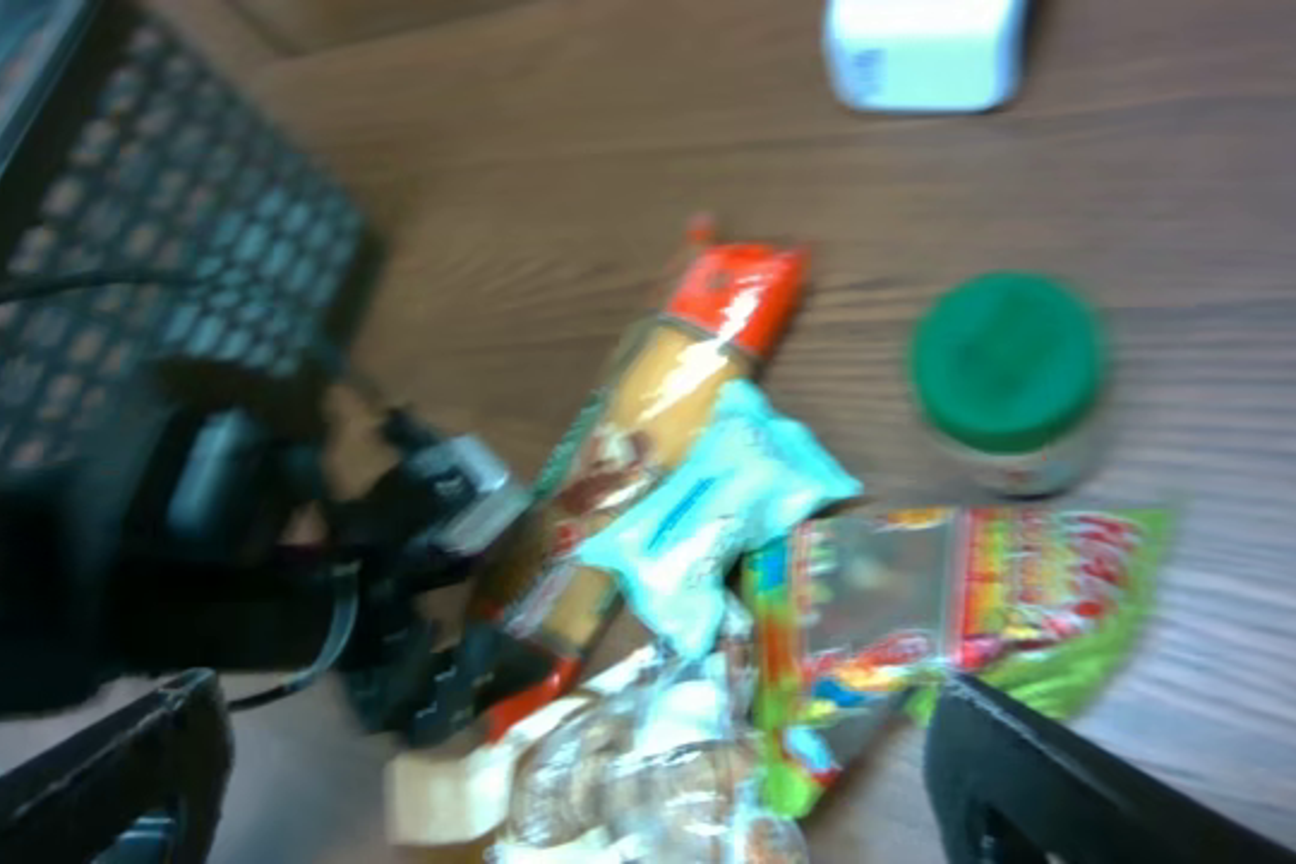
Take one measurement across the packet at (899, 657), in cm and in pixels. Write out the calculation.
Real size ≈ 13.7 cm
Opposite edges: (759, 671), (1136, 634)
Apparent size = sqrt((1136 - 759)^2 + (671 - 634)^2) = 379 px
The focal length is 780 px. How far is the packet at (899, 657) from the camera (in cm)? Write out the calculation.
Distance = focal length * real size / apparent size = 780 * 13.7 / 379 = 28.2 cm
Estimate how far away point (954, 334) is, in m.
0.29
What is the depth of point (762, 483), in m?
0.36
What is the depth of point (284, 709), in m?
0.54
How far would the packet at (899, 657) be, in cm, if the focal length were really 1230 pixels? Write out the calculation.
Distance = focal length * real size / apparent size = 1230 * 13.7 / 379 = 44.5 cm
